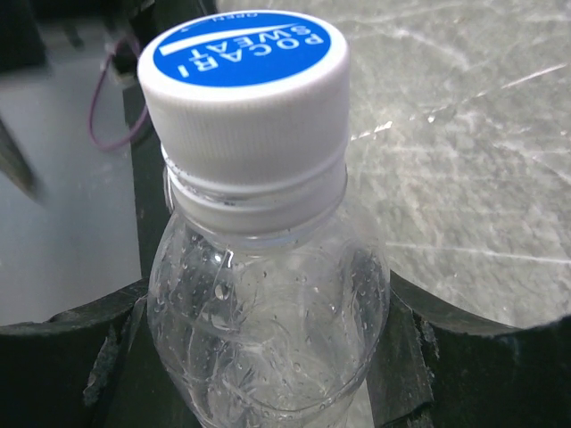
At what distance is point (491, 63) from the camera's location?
0.372 metres

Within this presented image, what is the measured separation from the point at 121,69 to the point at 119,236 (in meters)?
0.260

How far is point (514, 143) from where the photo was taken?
0.343 meters

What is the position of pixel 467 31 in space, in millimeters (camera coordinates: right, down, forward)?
(197, -203, 389)

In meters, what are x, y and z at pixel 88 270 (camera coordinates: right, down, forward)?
(-0.264, 0.076, 0.451)

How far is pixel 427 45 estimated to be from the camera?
39.9 cm

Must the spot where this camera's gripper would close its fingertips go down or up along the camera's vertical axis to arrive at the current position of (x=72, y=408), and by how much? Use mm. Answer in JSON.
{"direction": "down", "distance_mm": 18}

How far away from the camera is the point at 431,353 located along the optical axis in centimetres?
6.2

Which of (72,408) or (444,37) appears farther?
(444,37)

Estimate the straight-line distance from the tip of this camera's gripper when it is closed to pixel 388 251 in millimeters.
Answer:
227

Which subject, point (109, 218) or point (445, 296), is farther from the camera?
point (109, 218)

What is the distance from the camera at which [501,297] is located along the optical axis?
1.022 feet

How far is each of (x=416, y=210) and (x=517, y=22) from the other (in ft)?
0.777

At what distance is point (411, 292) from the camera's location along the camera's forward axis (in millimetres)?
94

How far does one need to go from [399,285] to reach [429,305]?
1.4 cm

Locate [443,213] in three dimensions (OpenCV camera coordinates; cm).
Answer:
(15.0, 0.1, 34.5)

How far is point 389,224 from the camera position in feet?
1.173

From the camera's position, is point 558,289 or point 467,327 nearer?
point 467,327

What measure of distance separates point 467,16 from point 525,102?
0.125 metres

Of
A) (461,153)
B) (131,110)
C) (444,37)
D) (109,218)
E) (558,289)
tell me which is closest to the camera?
(558,289)

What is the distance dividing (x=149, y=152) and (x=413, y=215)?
34.8 cm

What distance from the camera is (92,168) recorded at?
19.58 inches

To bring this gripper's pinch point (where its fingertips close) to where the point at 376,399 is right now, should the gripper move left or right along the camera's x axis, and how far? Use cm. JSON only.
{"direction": "right", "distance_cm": 3.1}

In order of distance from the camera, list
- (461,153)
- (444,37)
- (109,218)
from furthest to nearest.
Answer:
(109,218)
(444,37)
(461,153)

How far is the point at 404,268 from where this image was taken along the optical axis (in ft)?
1.122

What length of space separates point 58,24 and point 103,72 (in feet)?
1.436

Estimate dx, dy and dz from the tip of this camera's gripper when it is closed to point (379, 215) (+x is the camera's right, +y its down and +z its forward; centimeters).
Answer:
(9.6, -1.5, 21.4)
